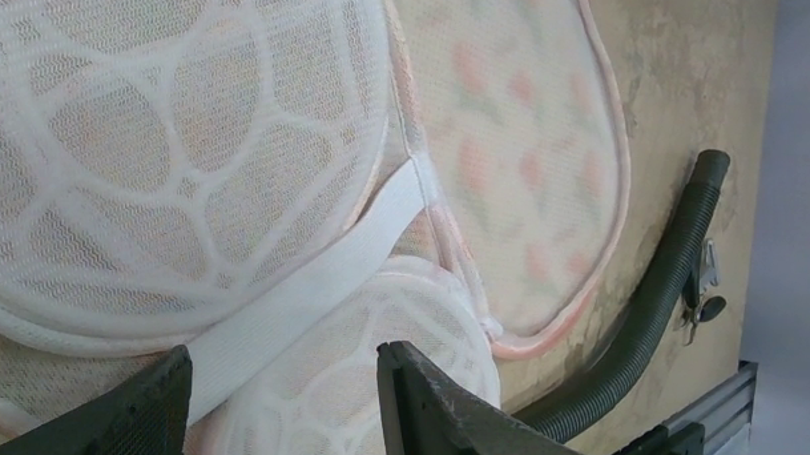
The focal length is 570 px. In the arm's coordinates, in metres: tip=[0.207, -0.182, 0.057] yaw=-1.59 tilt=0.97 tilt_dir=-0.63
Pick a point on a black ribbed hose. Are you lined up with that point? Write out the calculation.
Black ribbed hose: at (575, 405)
Spot straight below the gripper: (226, 331)
Offset right in the image ≈ 0.227 m
Offset up in the image ≈ -0.074 m
Image right, in the arm's axes = (cos(yaw), sin(yaw)) = (cos(-1.59), sin(-1.59)) = (-0.019, -1.000)
Image up, in the arm's axes = (-sin(yaw), cos(yaw)) = (1.000, -0.019)
Move = offset right × image right + offset up × image up = 0.227 × (-0.019, -1.000) + (-0.074) × (1.000, -0.019) = (-0.078, -0.226) m
New position = tip + move = (0.207, -0.182) + (-0.078, -0.226) = (0.129, -0.408) m
Length of the move = √((-0.078)² + (-0.226)²) = 0.239 m
Lined up (within 0.02 m)? 0.239 ≥ 0.02, so no
